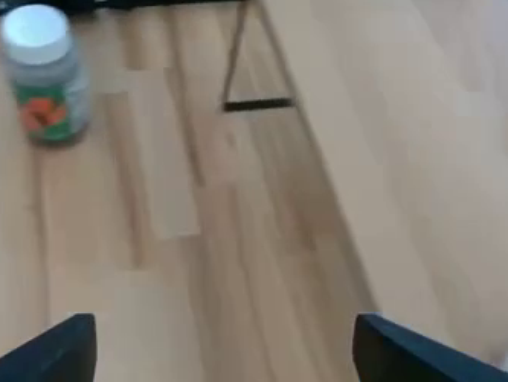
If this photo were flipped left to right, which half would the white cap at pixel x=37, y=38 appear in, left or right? right
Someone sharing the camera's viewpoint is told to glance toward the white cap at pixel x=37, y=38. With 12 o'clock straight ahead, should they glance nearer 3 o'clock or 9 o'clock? 9 o'clock
